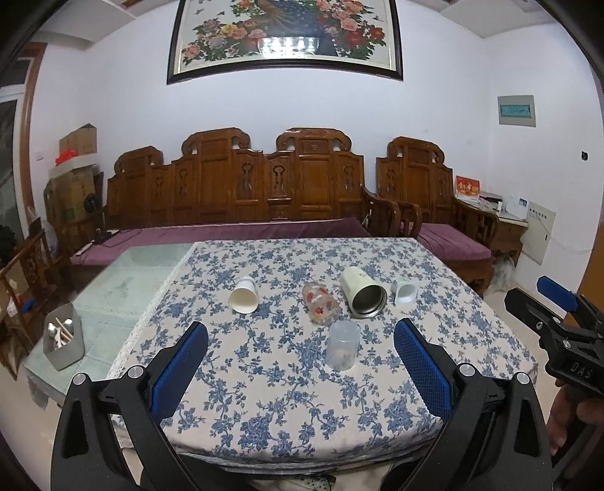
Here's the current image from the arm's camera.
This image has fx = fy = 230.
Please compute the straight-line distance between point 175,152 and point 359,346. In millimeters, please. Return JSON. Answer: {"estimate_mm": 1776}
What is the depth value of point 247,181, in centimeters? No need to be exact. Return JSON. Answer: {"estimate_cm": 152}
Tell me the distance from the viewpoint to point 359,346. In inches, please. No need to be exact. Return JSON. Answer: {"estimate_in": 18}
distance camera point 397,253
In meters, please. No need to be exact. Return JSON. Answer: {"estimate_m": 0.85}
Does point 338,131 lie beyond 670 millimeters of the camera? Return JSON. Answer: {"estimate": true}
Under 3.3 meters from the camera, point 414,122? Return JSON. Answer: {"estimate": true}
